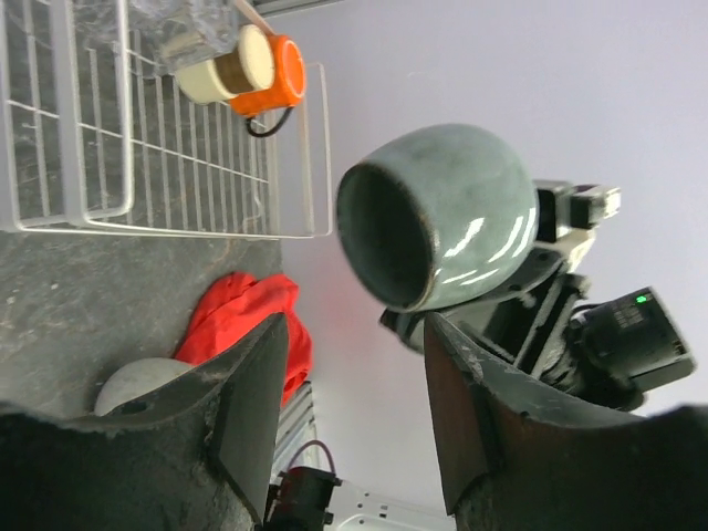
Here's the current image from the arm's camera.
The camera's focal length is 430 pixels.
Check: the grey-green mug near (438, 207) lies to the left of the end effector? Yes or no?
No.
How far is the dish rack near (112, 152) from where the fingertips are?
38.8 cm.
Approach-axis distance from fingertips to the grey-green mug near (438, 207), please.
6.2 cm.
